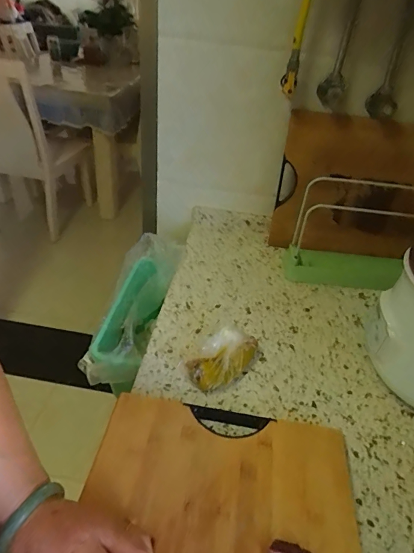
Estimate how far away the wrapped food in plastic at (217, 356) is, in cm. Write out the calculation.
Edges: (247, 334), (198, 388)
Actual size: about 11.0 cm
Apparent size = sqrt((247 - 198)^2 + (388 - 334)^2) = 73 px
Focal length: about 380 px
Depth = focal length * actual size / apparent size = 380 * 11.0 / 73 = 57.3 cm
